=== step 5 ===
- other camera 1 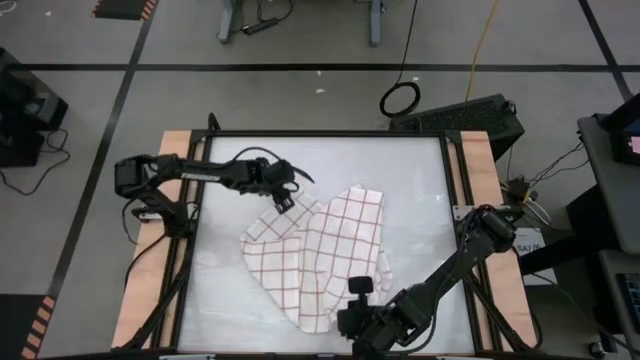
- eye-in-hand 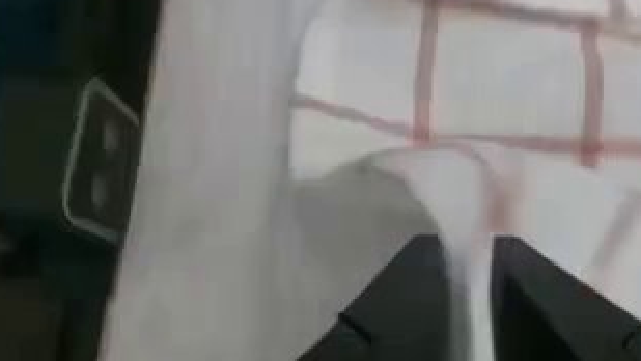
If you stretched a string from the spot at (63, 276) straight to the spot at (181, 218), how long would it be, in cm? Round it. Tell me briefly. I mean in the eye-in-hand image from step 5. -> Best guess: 4 centimeters.
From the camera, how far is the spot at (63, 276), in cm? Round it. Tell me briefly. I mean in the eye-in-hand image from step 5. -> Around 23 centimeters.
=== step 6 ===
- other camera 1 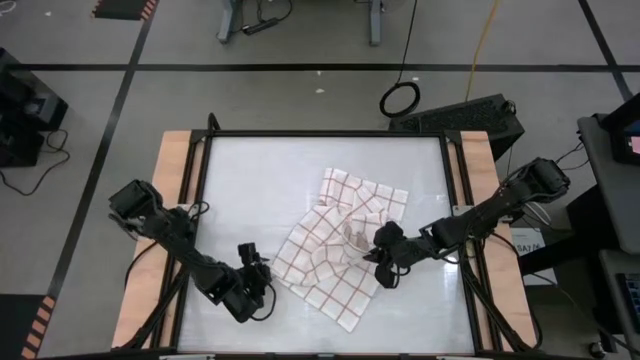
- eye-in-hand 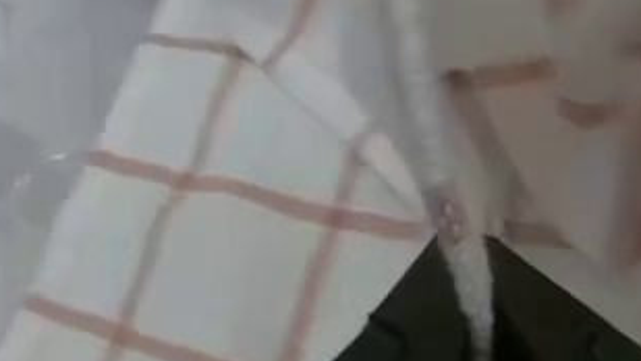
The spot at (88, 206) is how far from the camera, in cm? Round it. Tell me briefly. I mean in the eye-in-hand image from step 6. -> 27 centimeters or so.
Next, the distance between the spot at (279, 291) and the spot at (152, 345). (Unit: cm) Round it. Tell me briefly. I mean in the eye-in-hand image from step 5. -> Around 4 centimeters.
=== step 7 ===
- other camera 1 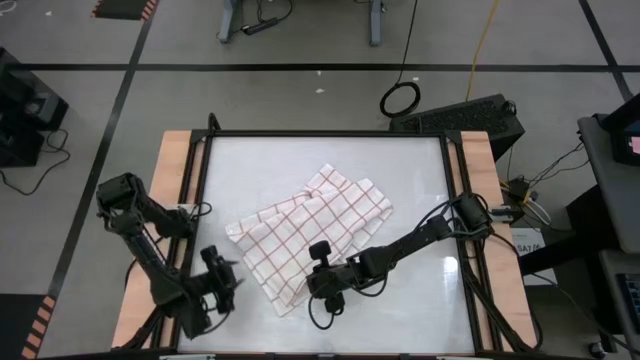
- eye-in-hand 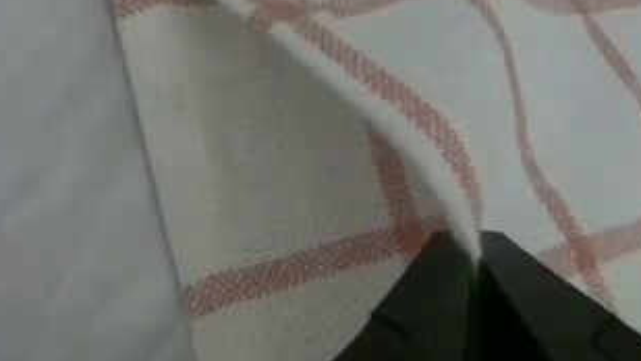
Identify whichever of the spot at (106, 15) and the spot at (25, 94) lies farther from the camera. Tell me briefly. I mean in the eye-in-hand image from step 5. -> the spot at (106, 15)
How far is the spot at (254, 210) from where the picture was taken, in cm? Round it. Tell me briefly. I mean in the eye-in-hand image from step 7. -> Around 14 centimeters.
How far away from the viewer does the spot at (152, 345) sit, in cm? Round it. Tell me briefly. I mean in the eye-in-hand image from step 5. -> Looks like 23 centimeters.
